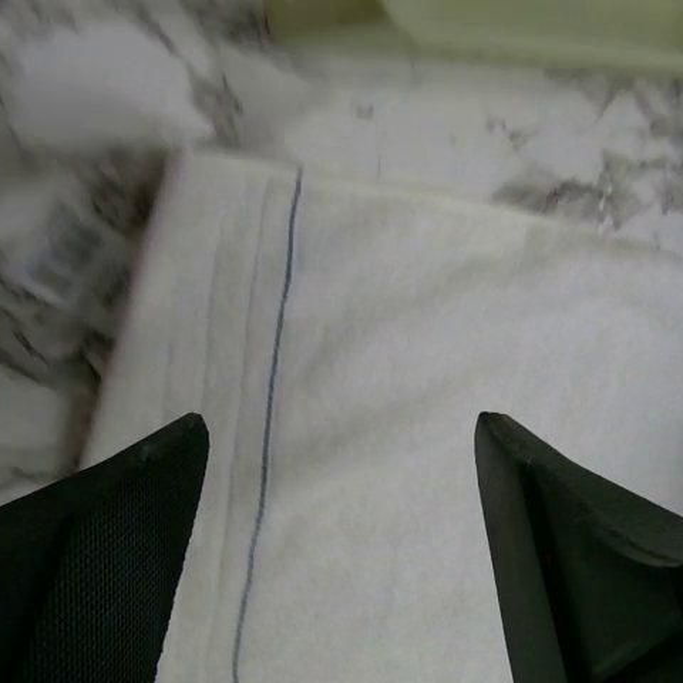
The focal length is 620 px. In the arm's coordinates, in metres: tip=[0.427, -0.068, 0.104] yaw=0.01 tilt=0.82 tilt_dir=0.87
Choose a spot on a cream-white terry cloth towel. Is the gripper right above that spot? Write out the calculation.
Cream-white terry cloth towel: at (357, 312)
Spot straight below the gripper: (200, 340)
Offset right in the picture ≈ 0.067 m
Offset up in the picture ≈ 0.001 m
Picture right, in the arm's axes = (cos(yaw), sin(yaw)) = (cos(0.01), sin(0.01)) = (1.000, 0.010)
Picture up, in the arm's axes = (-sin(yaw), cos(yaw)) = (-0.010, 1.000)
Move = offset right × picture right + offset up × picture up = 0.067 × (1.000, 0.010) + 0.001 × (-0.010, 1.000) = (0.067, 0.002) m
Target = tip + move = (0.427, -0.068) + (0.067, 0.002) = (0.494, -0.066) m
Length of the move = √(0.067² + 0.002²) = 0.067 m
Lined up (within 0.02 m)? 0.067 ≥ 0.02, so no
